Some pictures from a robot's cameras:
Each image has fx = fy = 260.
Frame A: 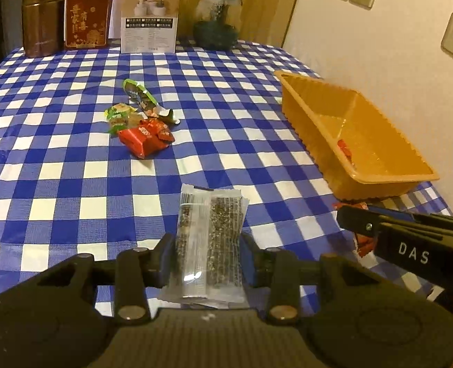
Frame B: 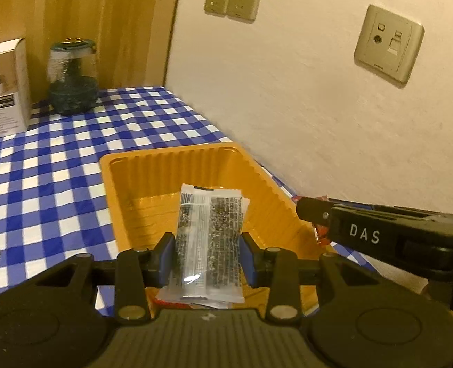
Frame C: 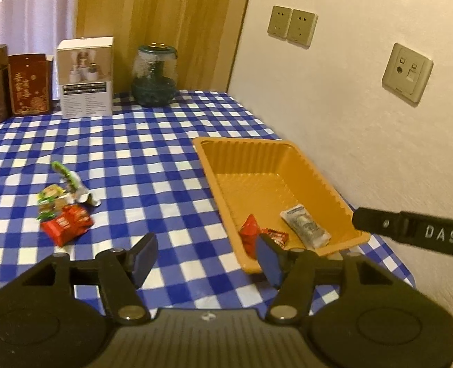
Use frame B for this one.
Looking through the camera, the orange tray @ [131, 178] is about 33.9 centimetres away.
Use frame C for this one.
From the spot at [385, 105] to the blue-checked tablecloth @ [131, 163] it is 48.9 centimetres.
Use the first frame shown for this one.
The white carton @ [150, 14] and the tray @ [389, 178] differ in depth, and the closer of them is the tray.
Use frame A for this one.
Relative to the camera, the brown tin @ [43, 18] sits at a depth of 39.0 centimetres.
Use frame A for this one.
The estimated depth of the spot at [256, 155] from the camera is 34.4 centimetres.
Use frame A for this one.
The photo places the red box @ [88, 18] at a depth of 45.2 centimetres.
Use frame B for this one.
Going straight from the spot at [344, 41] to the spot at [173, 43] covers 50.6 centimetres.
